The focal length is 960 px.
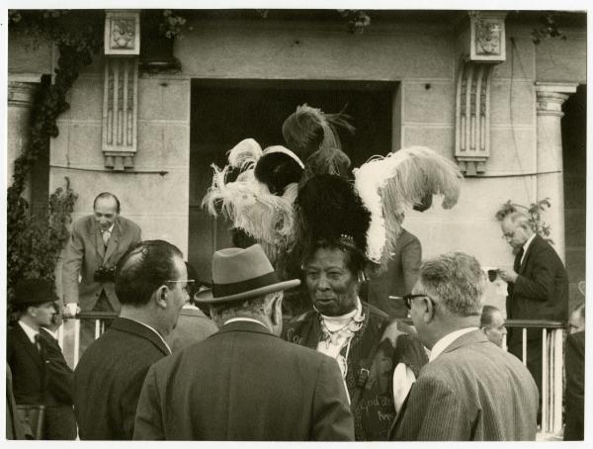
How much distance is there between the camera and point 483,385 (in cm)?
338

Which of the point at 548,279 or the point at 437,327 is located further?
the point at 548,279

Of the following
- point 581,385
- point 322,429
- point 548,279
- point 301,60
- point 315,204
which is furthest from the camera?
point 301,60

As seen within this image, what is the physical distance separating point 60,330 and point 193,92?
2860mm

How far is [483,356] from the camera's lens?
348 cm

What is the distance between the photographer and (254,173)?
483cm

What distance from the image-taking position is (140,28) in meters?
8.09

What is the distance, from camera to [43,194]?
8.33m

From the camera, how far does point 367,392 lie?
4258mm

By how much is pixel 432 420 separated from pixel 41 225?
17.5 ft

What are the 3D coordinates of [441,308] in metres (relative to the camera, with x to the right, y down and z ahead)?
(0.54, 0.31, 3.59)

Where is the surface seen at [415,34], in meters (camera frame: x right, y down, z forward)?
(1.04, -1.65, 8.33)

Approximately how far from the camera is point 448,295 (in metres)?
3.58

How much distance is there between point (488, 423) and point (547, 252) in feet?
12.8

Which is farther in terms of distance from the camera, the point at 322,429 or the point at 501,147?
the point at 501,147

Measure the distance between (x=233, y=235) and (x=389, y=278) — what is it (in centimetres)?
169

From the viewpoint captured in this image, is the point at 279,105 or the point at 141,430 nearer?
the point at 141,430

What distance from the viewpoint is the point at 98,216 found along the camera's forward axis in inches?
291

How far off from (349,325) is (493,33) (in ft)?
14.1

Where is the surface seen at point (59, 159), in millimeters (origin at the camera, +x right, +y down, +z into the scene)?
(-2016, -551, 8156)

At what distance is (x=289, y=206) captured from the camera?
15.2ft

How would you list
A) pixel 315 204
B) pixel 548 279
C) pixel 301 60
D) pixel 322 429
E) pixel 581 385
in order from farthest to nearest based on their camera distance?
1. pixel 301 60
2. pixel 548 279
3. pixel 581 385
4. pixel 315 204
5. pixel 322 429

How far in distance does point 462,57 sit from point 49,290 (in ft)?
13.4
